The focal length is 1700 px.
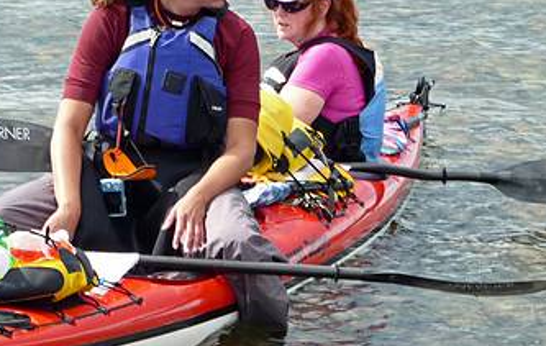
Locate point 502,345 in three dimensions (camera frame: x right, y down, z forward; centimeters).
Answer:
(111, 84, 831)

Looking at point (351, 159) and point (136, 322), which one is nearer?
point (136, 322)

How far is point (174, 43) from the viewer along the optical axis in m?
7.54

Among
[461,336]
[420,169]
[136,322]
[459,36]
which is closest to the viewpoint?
[136,322]

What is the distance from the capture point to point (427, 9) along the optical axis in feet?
55.5

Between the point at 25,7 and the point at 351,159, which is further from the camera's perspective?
the point at 25,7

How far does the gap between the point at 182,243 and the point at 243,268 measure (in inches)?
12.2

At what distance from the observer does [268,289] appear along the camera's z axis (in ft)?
25.1

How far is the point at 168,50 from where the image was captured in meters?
7.53

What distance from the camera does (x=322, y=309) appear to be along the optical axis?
28.1 feet

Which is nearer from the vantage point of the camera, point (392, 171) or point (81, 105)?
point (81, 105)

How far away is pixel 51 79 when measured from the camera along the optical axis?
556 inches

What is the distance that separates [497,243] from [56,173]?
3406 mm

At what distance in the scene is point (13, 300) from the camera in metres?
6.59

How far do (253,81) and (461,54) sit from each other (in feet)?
25.0

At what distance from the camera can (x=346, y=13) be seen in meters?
9.27

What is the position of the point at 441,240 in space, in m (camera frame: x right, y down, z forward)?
(0.98, 0.39, 9.93)

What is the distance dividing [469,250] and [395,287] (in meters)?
0.99

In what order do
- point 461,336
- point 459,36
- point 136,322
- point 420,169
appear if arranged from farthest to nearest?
point 459,36 → point 420,169 → point 461,336 → point 136,322

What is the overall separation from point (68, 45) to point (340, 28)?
252 inches

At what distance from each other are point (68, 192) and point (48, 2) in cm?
969

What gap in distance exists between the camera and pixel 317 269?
753 centimetres

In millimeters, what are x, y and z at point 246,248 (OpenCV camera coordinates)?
(-116, 333, 7482)
